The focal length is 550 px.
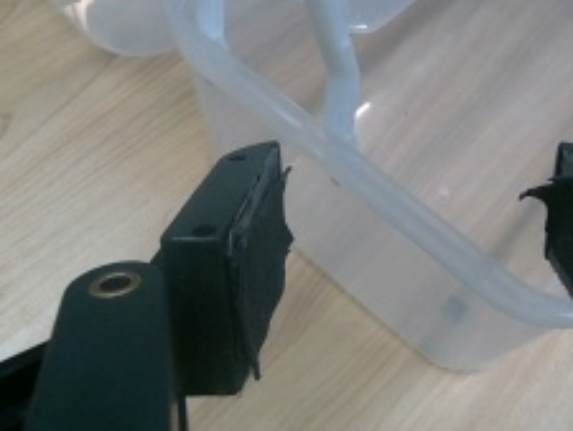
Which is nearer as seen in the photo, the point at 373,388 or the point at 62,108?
the point at 373,388

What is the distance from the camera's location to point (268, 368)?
0.782 feet

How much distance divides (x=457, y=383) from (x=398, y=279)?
2.61 inches

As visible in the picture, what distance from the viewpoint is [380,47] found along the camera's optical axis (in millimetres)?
321

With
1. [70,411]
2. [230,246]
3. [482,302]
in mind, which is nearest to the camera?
[70,411]

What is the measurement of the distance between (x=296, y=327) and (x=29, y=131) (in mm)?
162

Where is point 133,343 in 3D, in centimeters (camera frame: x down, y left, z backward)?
(1.5, 1.7, -6.8)

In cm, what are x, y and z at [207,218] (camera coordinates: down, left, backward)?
(0.0, 1.1, -8.6)

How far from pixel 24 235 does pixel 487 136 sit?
23.3 centimetres

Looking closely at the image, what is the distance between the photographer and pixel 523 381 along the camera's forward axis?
0.771 feet

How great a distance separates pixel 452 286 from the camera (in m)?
0.179

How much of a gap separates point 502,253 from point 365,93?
0.381ft

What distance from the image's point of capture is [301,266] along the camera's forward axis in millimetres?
259

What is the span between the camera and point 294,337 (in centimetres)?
24.4

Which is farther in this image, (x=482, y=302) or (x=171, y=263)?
(x=482, y=302)

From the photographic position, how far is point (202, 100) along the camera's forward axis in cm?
22.9

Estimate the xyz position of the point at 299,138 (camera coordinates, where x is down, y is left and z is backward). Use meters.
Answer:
(-0.024, -0.005, -0.175)

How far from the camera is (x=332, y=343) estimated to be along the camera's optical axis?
243mm

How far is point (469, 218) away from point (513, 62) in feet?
0.383

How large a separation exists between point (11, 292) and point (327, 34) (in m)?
0.179

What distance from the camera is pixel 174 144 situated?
0.944 ft

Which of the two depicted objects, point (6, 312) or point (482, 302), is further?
point (6, 312)

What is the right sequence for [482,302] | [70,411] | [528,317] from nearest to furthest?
[70,411], [528,317], [482,302]
